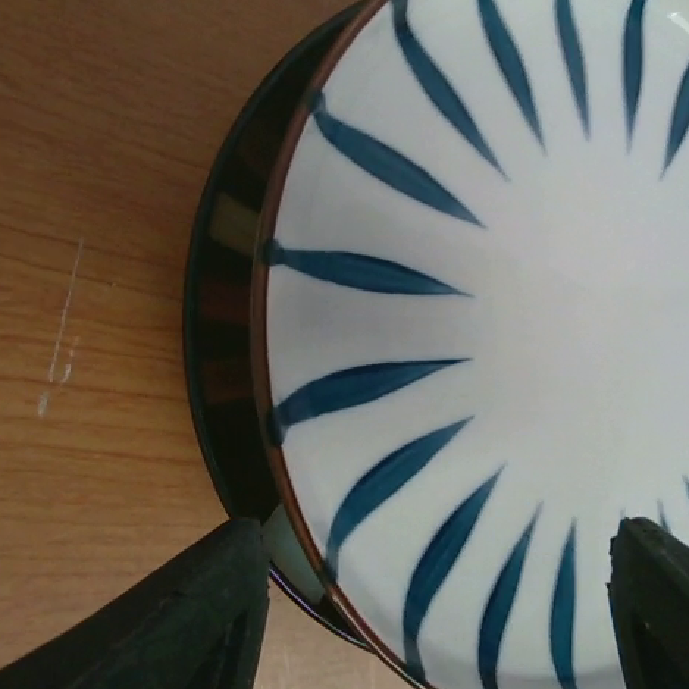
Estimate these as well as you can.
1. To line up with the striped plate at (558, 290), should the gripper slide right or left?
Right.
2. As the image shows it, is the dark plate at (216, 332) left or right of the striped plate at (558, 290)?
Left.
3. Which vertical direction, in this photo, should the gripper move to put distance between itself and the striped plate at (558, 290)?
Down.
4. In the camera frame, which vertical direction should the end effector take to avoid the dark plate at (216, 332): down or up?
Down.
